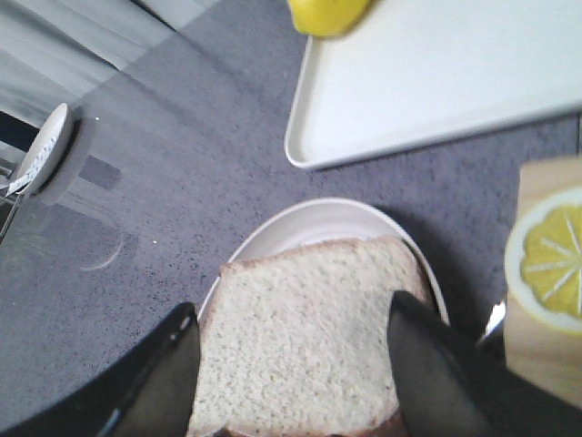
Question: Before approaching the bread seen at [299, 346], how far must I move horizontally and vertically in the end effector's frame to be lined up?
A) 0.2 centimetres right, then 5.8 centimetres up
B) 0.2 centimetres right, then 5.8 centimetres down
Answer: B) 0.2 centimetres right, then 5.8 centimetres down

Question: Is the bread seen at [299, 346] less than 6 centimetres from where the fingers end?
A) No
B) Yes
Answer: A) No

